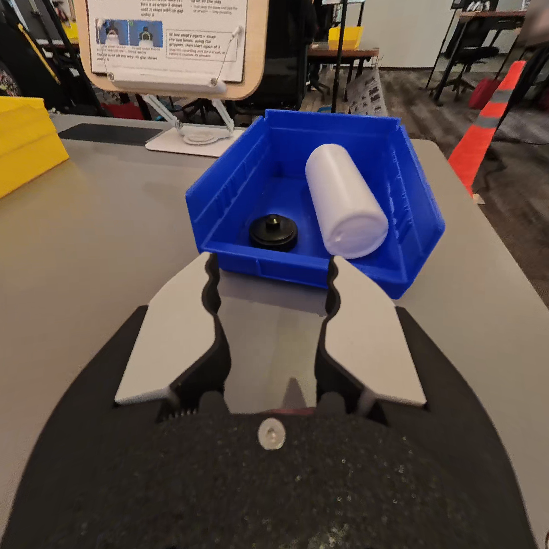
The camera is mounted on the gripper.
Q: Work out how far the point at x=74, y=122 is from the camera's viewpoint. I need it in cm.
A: about 66.2 centimeters
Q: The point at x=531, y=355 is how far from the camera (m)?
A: about 0.211 meters
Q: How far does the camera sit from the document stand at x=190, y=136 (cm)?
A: about 55.5 centimeters
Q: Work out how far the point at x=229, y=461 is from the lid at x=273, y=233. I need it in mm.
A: about 265 millimeters
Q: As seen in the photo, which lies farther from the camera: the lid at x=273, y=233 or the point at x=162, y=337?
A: the lid at x=273, y=233
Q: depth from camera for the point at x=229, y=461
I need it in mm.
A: about 45 millimeters
